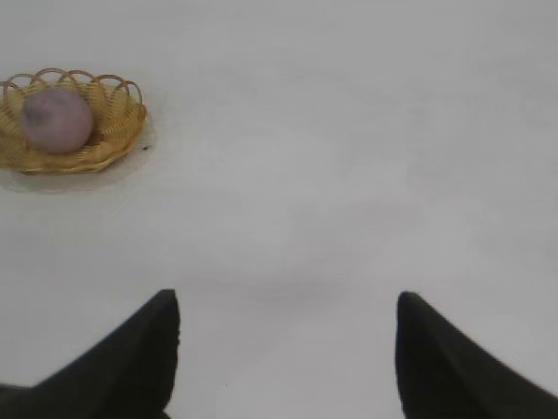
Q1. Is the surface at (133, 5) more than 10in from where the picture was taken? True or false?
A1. True

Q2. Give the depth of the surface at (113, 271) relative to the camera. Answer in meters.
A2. ~0.399m

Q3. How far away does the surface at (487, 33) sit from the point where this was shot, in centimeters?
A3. ~55.7cm

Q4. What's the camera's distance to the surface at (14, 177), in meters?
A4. ~0.453m

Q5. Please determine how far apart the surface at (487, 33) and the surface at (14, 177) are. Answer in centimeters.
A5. ~52.9cm

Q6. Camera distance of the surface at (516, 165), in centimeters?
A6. ~45.2cm

